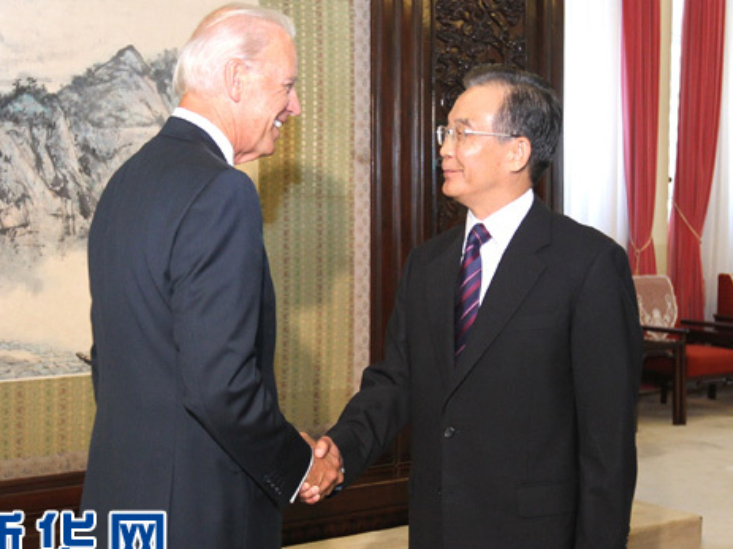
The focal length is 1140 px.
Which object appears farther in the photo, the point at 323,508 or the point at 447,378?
the point at 323,508

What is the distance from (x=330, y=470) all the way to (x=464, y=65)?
2.67 metres

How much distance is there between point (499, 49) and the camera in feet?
15.5

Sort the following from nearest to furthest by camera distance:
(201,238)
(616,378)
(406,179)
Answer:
(201,238), (616,378), (406,179)

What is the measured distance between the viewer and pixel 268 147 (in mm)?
2122

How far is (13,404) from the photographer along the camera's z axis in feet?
12.4

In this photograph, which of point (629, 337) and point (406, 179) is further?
point (406, 179)

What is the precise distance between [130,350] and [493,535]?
2.69 ft

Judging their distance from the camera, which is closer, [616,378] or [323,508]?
[616,378]

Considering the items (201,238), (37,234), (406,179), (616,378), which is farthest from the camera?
(406,179)

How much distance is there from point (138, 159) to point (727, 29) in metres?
8.17

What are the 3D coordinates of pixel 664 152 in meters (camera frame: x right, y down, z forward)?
(2.35, -0.96, 9.00)

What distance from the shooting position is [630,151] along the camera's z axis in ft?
28.4

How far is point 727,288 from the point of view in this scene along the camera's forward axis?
8.81m

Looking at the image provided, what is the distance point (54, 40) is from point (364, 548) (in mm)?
2082

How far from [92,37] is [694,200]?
6306 mm

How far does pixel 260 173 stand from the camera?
420 cm

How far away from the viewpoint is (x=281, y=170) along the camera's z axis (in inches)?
167

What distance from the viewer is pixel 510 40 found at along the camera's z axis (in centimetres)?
474

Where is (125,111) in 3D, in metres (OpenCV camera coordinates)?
(-0.82, -0.55, 3.92)

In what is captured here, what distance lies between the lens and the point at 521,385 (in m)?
2.24

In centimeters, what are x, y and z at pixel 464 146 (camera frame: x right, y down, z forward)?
(20, -26, 235)

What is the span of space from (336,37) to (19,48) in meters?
1.19
